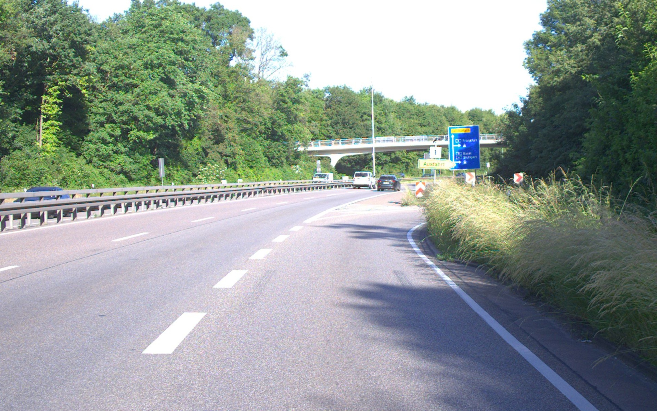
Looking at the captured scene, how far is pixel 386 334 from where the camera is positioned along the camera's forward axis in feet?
37.6

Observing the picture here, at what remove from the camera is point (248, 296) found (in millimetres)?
14869

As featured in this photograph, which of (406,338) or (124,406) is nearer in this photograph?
(124,406)

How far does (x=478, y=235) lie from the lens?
18731mm

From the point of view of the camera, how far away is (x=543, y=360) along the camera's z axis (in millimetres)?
9941

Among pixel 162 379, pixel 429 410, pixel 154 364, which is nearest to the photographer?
pixel 429 410

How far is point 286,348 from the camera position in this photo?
1045 cm

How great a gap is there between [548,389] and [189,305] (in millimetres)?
6093

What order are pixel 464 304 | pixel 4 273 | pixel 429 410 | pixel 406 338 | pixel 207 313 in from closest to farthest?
pixel 429 410 < pixel 406 338 < pixel 207 313 < pixel 464 304 < pixel 4 273

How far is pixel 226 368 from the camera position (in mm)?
9316

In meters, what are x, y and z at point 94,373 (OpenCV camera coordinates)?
(-1.78, 1.31, 8.97)

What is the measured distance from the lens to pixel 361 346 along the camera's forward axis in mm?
10776

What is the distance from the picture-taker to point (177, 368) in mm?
9345

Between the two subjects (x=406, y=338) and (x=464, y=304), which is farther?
(x=464, y=304)

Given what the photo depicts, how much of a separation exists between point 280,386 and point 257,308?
4995 millimetres

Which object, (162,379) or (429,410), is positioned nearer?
(429,410)

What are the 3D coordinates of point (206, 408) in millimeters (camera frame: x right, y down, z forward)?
(-795, 1363, 7789)

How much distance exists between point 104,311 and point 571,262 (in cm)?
539

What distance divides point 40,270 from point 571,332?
9.67 m

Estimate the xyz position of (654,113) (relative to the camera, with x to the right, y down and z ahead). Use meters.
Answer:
(6.77, -1.79, 24.21)

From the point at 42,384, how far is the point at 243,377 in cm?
149

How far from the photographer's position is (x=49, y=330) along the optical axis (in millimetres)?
11461

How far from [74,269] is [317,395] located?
37.0ft
